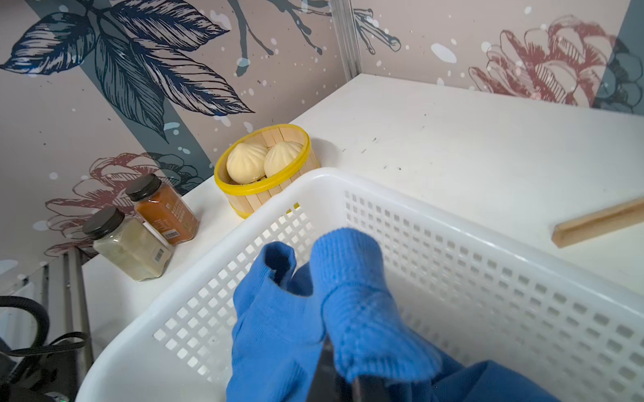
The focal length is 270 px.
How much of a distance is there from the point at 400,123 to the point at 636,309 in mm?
422

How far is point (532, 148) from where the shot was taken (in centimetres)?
37.6

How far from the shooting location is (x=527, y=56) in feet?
1.502

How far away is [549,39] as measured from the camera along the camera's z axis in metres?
0.422

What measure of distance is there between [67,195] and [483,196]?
67.7 centimetres

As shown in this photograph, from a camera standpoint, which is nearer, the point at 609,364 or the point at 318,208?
the point at 609,364

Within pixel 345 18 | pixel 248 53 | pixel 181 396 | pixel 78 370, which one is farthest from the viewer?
pixel 345 18

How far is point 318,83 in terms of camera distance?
74.0 centimetres

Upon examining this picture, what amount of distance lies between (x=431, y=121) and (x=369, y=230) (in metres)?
0.303

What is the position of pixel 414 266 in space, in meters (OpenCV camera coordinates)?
(0.092, 0.059, 0.265)

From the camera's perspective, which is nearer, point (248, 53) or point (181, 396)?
point (181, 396)

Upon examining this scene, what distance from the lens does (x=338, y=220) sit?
1.061 ft

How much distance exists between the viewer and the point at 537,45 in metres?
0.438

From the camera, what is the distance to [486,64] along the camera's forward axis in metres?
0.515

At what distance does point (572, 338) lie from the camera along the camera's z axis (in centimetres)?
17.6

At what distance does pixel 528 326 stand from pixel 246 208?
0.366m

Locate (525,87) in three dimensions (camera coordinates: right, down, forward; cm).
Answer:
(39.0, -20.3, 48.2)

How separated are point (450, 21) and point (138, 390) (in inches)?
27.26

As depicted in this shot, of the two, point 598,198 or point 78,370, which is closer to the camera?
point 598,198

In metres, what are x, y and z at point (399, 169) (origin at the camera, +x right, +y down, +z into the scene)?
(0.127, -0.048, 0.431)

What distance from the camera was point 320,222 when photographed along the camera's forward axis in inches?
12.76

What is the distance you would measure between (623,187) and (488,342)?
10.17 inches

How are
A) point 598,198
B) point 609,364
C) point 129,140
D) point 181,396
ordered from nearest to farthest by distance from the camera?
point 609,364
point 181,396
point 598,198
point 129,140
